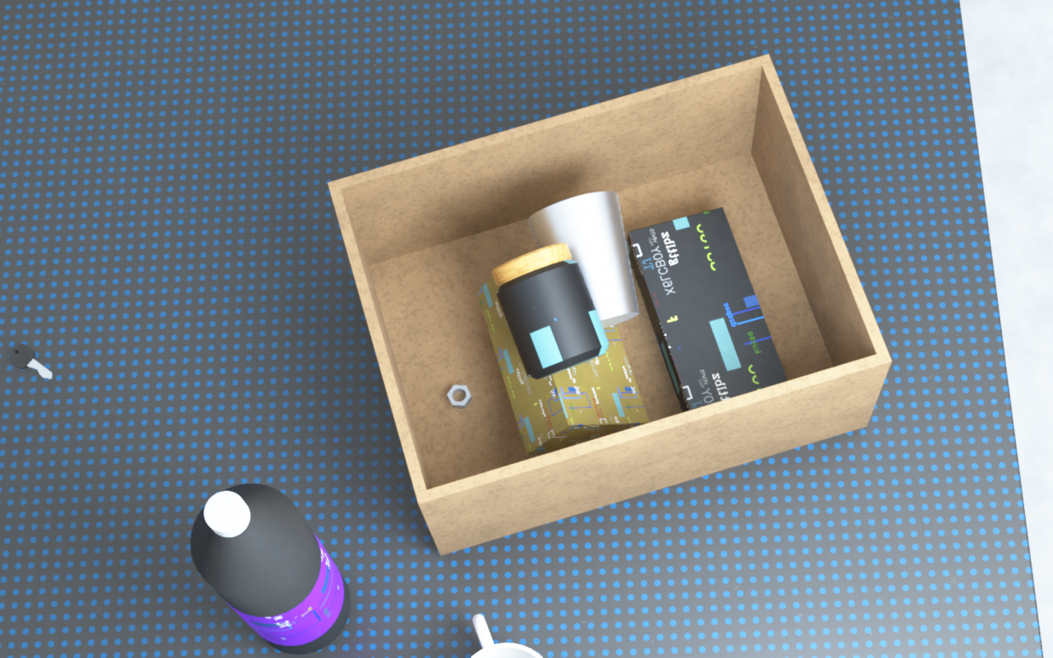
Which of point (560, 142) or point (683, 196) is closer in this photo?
point (560, 142)

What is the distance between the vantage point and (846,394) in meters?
1.487

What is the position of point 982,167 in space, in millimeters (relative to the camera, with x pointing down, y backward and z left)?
(-228, -2498, -643)

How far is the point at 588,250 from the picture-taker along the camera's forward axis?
1517mm

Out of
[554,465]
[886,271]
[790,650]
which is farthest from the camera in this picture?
[886,271]

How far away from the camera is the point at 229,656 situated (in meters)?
1.556

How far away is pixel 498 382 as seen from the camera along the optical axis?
163.0cm

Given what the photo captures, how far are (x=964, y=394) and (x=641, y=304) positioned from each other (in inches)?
11.97

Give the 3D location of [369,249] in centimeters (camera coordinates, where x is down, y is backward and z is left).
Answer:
(-7.4, -165.0, 14.6)

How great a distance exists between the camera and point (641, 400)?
61.64 inches

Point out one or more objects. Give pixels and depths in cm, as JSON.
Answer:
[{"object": "jar", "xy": [549, 311], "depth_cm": 145.1}, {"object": "bottle", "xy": [271, 567], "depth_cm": 132.6}]

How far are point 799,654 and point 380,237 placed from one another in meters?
0.530

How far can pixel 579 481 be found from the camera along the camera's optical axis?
58.76 inches

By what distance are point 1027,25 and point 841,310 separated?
1.225 m

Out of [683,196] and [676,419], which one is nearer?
[676,419]

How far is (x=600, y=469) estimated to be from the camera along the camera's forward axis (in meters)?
1.477

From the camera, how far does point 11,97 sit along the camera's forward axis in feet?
5.820

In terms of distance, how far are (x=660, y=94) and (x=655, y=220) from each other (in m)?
0.173
